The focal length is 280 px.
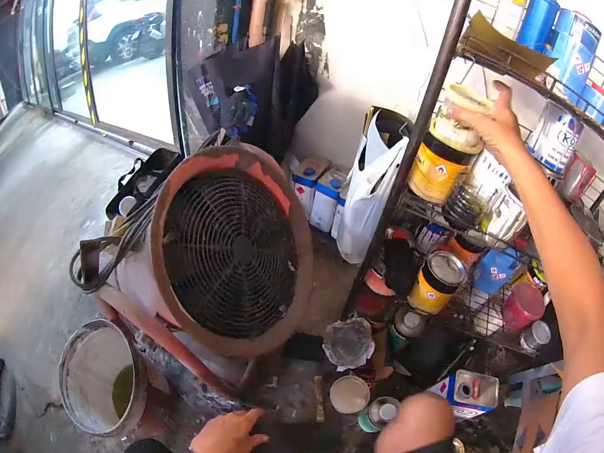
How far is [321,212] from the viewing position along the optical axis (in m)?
1.142

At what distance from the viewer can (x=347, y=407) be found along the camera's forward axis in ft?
2.274

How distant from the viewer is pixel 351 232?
585 mm

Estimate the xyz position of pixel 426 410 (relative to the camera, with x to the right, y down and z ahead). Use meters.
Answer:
(0.217, 0.328, 0.372)

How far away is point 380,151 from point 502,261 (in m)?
0.430

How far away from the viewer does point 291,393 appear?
0.749m

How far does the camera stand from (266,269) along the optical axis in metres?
0.661

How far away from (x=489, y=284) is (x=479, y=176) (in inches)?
15.37

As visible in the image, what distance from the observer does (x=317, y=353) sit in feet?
2.791

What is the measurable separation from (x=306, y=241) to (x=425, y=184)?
402mm

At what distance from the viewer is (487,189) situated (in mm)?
411

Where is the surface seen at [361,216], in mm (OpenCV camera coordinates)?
(118, -20, 536)

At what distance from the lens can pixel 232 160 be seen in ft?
2.031

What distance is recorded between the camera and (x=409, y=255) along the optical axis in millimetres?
678

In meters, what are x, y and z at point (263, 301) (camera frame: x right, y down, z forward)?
(-0.093, 0.176, 0.632)

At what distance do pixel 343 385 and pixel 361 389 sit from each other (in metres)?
0.059
